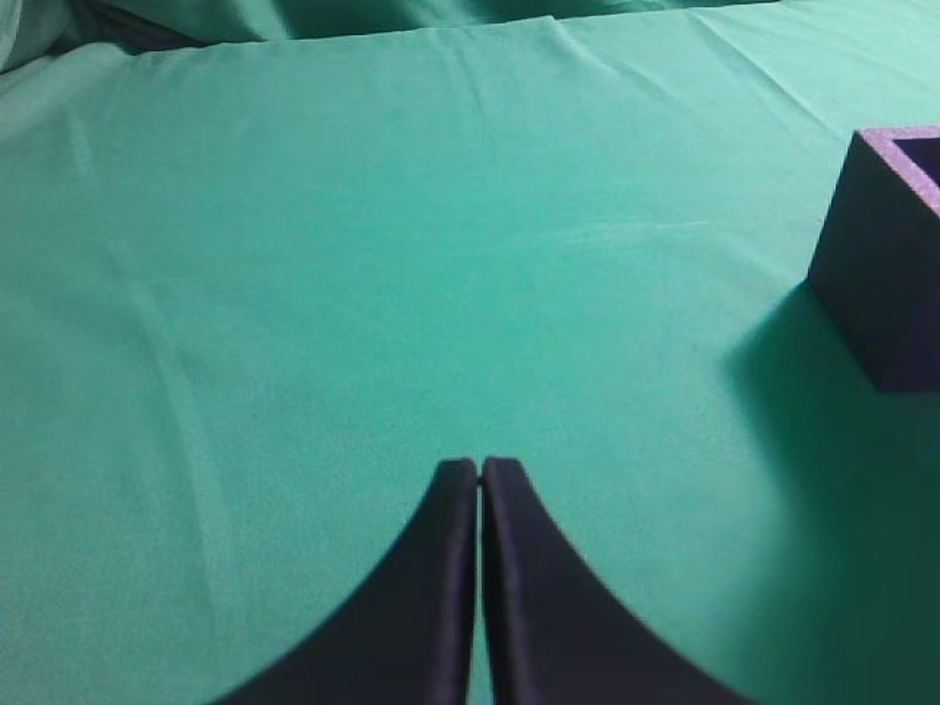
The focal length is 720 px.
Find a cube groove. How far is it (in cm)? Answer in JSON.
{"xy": [881, 281], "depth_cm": 28.8}
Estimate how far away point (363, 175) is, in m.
0.456
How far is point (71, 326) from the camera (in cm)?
35.7
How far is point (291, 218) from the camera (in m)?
0.423
